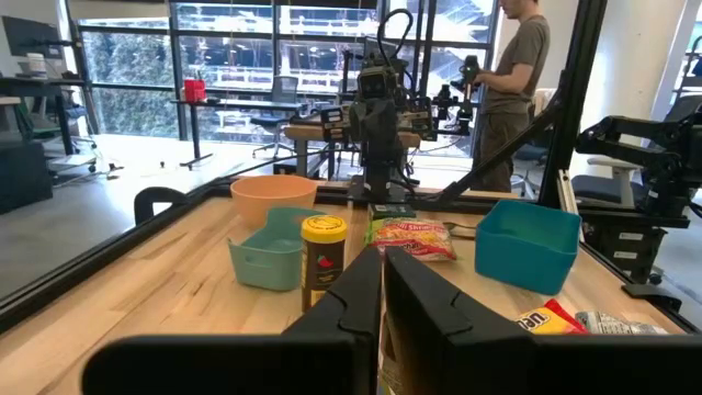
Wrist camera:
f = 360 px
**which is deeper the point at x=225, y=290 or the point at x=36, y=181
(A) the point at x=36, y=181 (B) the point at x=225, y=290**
(A) the point at x=36, y=181

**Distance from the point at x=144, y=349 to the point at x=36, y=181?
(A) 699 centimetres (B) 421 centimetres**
(B) 421 centimetres

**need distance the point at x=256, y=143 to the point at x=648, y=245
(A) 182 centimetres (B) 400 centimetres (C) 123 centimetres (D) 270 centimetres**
(B) 400 centimetres

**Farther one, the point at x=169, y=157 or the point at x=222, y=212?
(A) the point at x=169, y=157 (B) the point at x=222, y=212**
(A) the point at x=169, y=157

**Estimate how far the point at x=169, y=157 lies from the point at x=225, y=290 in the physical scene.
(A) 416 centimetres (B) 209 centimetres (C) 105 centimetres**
(A) 416 centimetres

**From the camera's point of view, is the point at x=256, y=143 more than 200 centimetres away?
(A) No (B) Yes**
(B) Yes

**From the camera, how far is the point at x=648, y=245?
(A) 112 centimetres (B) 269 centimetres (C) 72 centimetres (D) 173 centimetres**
(C) 72 centimetres

